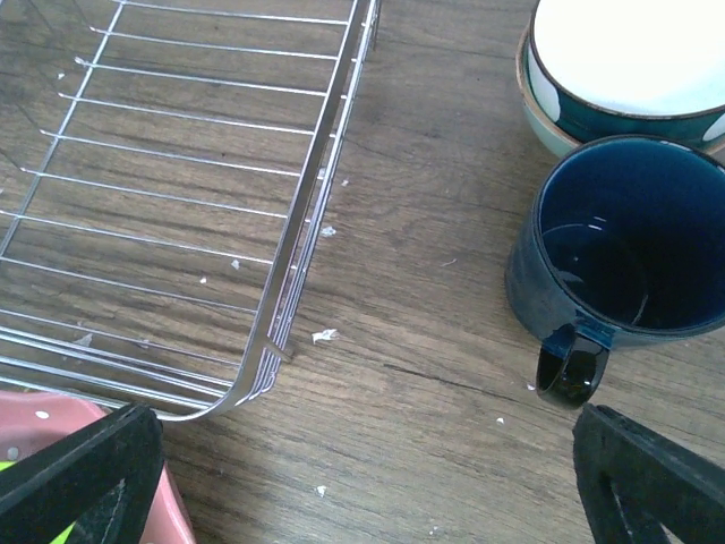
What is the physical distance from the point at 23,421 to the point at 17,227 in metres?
0.16

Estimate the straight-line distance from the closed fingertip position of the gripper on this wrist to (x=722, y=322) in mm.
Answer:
151

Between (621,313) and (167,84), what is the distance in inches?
13.84

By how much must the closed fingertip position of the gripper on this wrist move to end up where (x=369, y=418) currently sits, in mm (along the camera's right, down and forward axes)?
(4, 48, 153)

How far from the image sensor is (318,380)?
0.844 feet

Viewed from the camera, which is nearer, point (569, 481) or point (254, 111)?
point (569, 481)

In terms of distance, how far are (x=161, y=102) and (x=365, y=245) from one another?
0.650ft

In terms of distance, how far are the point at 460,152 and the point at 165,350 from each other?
22.8cm

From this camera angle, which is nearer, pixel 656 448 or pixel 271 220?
pixel 656 448

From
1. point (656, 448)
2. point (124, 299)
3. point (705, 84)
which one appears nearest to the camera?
point (656, 448)

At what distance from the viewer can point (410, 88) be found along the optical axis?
0.31 meters

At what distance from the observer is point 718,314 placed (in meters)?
0.17

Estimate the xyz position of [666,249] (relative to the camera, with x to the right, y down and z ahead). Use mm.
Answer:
(156, -11, 223)

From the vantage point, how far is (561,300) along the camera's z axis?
18.1 cm

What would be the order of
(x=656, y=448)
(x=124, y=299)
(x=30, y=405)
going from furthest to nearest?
(x=124, y=299) > (x=30, y=405) > (x=656, y=448)

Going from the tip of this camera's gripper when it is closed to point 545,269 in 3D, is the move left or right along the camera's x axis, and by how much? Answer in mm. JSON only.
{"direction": "right", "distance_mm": 73}

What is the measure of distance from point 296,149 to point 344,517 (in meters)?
0.23

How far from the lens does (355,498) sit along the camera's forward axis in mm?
236

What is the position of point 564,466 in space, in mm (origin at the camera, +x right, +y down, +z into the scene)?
(107, 102, 230)

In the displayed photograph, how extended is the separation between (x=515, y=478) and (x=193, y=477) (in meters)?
0.18

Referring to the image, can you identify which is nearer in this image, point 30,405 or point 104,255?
point 30,405

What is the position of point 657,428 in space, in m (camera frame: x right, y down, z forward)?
(0.157, 0.083, 0.230)

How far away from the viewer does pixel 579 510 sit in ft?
0.73

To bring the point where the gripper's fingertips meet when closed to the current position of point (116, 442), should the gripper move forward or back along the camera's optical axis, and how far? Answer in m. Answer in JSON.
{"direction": "back", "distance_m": 0.017}

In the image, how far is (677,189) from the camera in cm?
20.0

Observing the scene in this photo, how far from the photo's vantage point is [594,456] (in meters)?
0.09

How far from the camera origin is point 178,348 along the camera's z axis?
272mm
